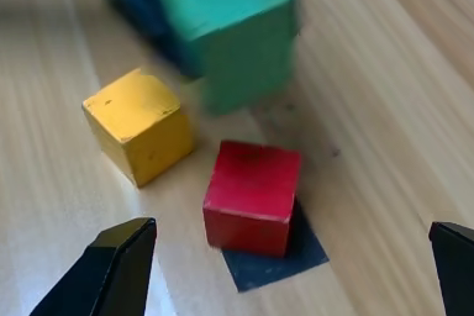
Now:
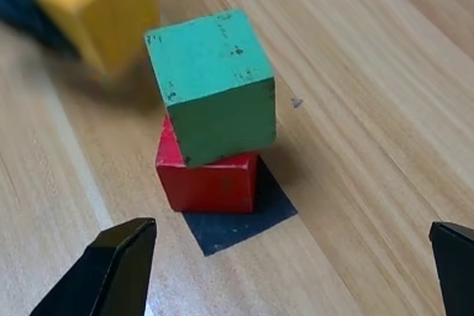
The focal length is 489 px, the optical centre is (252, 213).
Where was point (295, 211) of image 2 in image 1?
[327, 259]
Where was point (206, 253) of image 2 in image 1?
[240, 290]
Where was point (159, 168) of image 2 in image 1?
[205, 210]
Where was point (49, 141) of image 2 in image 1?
[99, 162]
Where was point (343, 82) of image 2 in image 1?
[381, 137]
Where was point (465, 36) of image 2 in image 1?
out of view
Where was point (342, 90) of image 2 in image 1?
[379, 145]
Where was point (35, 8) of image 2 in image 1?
moved
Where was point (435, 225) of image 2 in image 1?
on the gripper
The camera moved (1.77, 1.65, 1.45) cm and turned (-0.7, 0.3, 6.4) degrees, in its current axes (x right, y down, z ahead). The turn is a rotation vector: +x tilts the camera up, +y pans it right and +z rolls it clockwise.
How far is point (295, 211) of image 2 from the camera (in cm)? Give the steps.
Match in image 1: (327, 259)
Lens distortion: small
With the camera's turn undone = (327, 259) rotated by (0.7, -0.3, -6.4) degrees = (329, 244)
Disparity in x = 329 - 295 = 34 px
Pixels from centre = 329 - 252 = 77 px
Depth = (focal length * move right - pixels from centre * move ahead) / disparity = (489 * 1.77 - 77 * 1.45) / 34 = (865.53 - 111.65) / 34 = 753.88 / 34 = 22.2 cm
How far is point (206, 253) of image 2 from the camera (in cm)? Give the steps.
Match in image 1: (240, 290)
Lens distortion: small
With the camera's turn undone = (240, 290) rotated by (0.7, -0.3, -6.4) degrees = (246, 285)
Disparity in x = 246 - 206 = 40 px
Pixels from centre = 246 - 252 = -6 px
Depth = (focal length * move right - pixels from centre * move ahead) / disparity = (489 * 1.77 - (-6) * 1.45) / 40 = (865.53 - (-8.7)) / 40 = 874.23 / 40 = 21.9 cm
